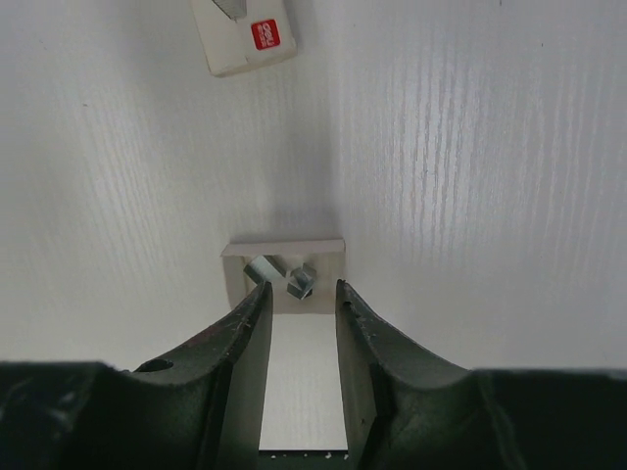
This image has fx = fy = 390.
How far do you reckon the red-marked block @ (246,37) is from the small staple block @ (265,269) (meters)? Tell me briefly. Close to 0.092 m.
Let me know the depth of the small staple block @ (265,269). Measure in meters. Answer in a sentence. It's roughly 0.171 m from the lens.
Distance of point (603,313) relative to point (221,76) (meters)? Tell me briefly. Roughly 0.199 m.
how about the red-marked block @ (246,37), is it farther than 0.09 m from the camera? Yes.
